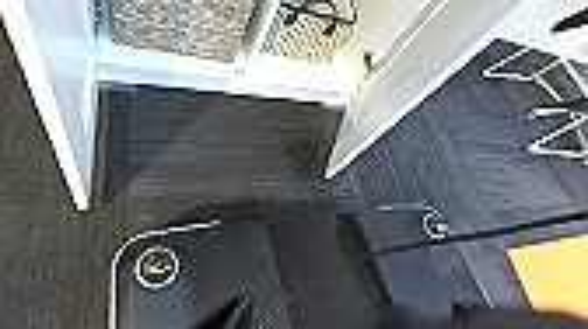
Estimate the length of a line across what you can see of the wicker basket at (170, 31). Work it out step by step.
True size ≈ 30.9 cm
Edge pixels: (113, 31), (243, 31)
Apparent size = 243 − 113 = 130 px
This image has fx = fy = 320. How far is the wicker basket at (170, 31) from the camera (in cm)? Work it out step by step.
Depth = focal length × true size ÷ apparent size = 320 × 30.9 ÷ 130 = 76.1 cm
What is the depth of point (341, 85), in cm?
107.9
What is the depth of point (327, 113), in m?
1.108
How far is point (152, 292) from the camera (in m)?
0.408
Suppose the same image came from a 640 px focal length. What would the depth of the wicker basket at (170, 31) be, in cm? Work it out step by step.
Depth = focal length × true size ÷ apparent size = 640 × 30.9 ÷ 130 = 152.1 cm
